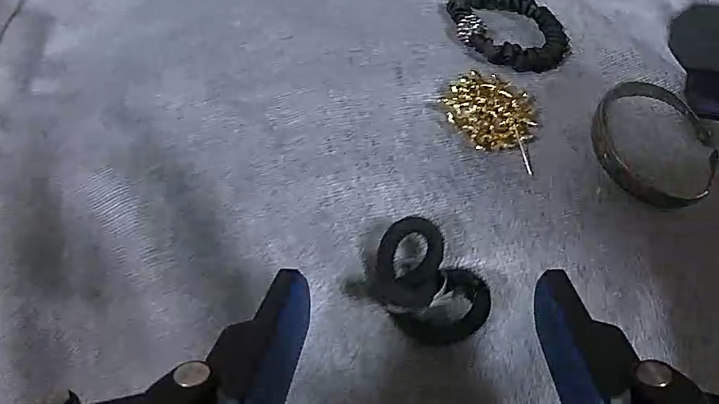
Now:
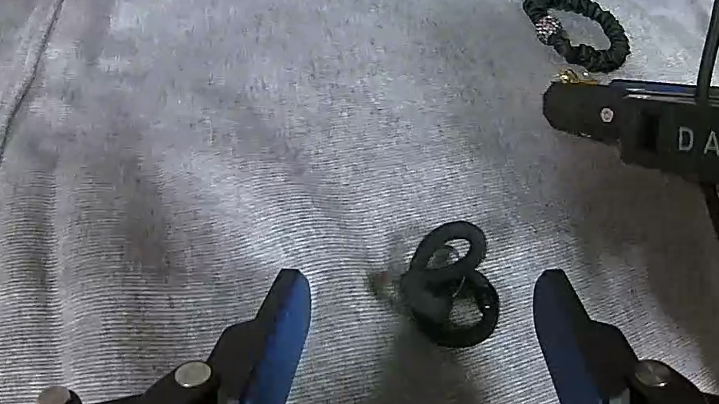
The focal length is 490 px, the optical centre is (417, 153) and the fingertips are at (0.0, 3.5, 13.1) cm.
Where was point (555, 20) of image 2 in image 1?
[477, 19]
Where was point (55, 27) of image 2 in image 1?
out of view
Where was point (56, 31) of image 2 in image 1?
out of view
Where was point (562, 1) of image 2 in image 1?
out of view
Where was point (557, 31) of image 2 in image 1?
[479, 31]
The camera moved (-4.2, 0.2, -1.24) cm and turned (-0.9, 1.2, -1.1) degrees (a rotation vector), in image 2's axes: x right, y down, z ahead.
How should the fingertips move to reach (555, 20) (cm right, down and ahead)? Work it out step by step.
In image 1: (477, 19)
Lens distortion: small
Without the rotation = (477, 19) rotated by (0.9, -1.2, 1.1) degrees = (469, 12)
Shift in x = 469 - 555 = -86 px
Pixels from centre = 469 - 417 = 52 px
Depth = (focal length * move right - pixels from centre * move ahead) / shift = (490 * (-4.2) - 52 * (-1.24)) / (-86) = (-2058 - (-64.48)) / (-86) = -1993.52 / (-86) = 23.2 cm
Right of the camera ≈ 7.0 cm
Down from the camera ≈ -6.7 cm
From the fingertips = (right, down, depth) - fingertips = (7.0, -6.7, 23.2) - (0.0, 3.5, 13.1) = (7.0, -10.2, 10.1) cm
If I closed now, would that point be between the fingertips? no
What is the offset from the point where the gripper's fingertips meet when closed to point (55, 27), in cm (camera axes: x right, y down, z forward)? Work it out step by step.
In image 1: out of view, so can't triangulate
Depth by eye ≈ 18.6 cm
Right of the camera ≈ -17.7 cm
Down from the camera ≈ -6.2 cm
From the fingertips = (right, down, depth) - fingertips = (-17.7, -6.2, 18.6) - (0.0, 3.5, 13.1) = (-17.7, -9.7, 5.5) cm
If I closed now, would that point be between the fingertips? no
